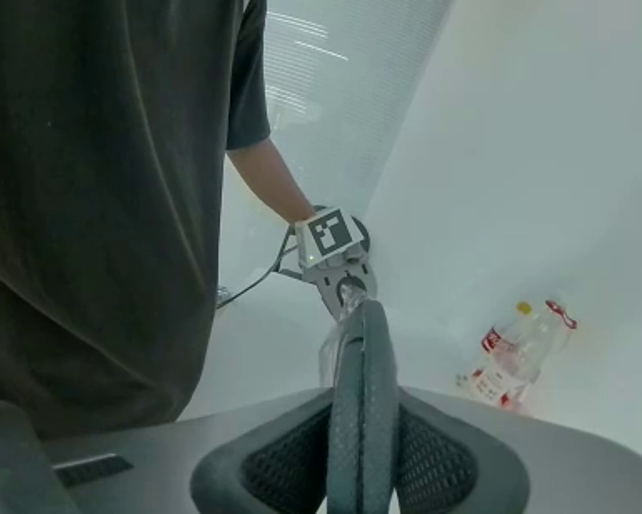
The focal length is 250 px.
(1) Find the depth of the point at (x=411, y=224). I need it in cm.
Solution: 103
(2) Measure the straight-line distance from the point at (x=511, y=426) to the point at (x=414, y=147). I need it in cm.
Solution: 131
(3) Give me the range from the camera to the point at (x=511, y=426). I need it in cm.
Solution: 6
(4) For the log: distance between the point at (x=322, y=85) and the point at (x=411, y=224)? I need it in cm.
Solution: 88
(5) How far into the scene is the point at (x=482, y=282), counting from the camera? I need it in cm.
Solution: 56
